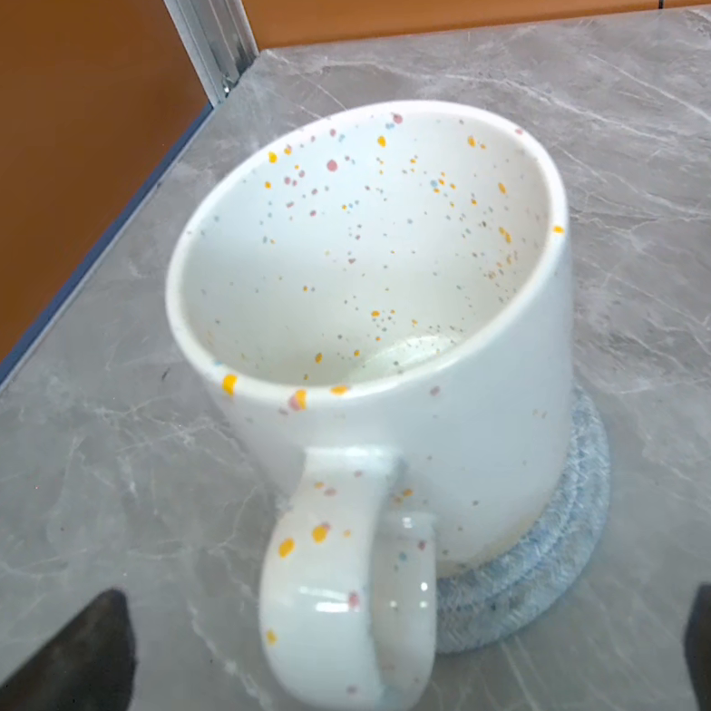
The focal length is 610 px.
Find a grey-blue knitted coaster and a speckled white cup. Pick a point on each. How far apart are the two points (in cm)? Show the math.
Grey-blue knitted coaster: pixel (551, 551), depth ≈ 17.2 cm
Speckled white cup: pixel (390, 306), depth ≈ 21.1 cm
Offset across the image ≈ 7.8 cm
Depth offset = 21.1 − 17.2 = 3.9 cm
Straight-line distance = √(offset across the image² + depth offset²) = √(7.8² + 3.9²) = 8.7 cm
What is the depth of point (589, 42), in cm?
37.7
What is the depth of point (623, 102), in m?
0.326
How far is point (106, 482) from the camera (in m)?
0.228
